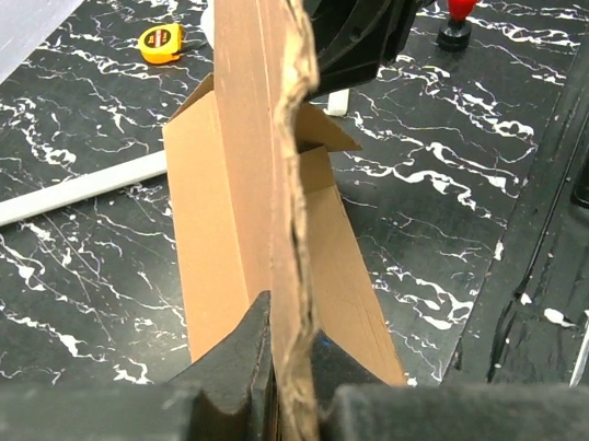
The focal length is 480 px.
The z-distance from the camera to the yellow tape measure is 25.8 inches.
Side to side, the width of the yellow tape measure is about 2.4 inches.
